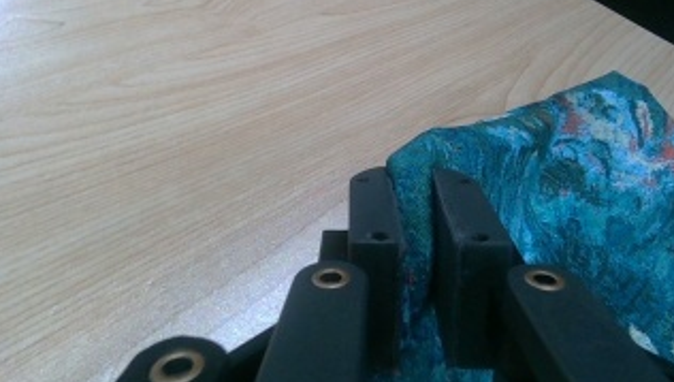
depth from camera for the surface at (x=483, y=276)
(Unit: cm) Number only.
7.8
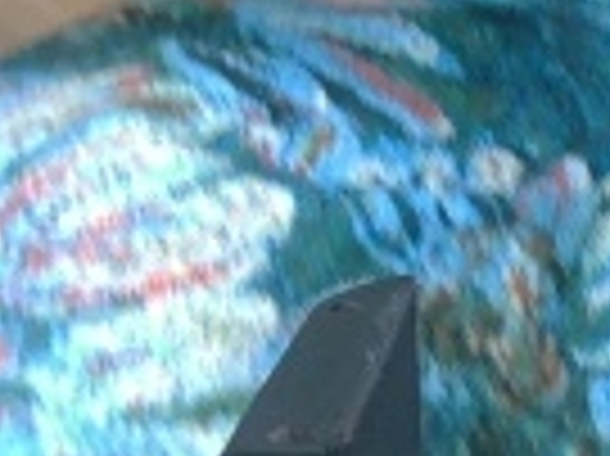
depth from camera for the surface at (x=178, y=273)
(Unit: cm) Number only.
11.5
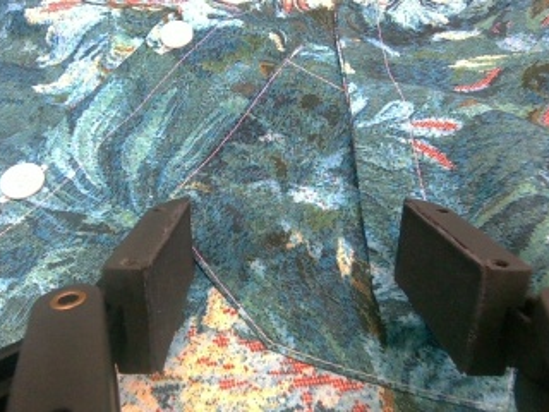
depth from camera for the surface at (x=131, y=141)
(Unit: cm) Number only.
23.3
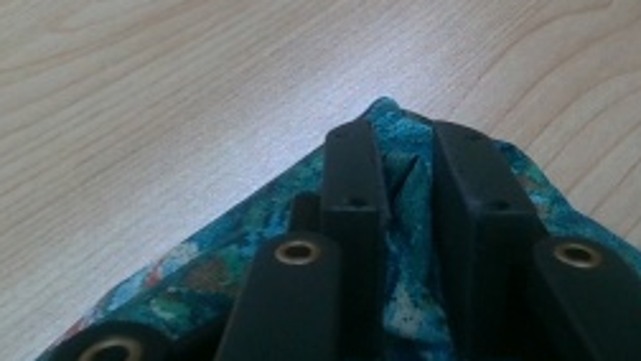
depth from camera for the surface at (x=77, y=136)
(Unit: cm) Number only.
15.3
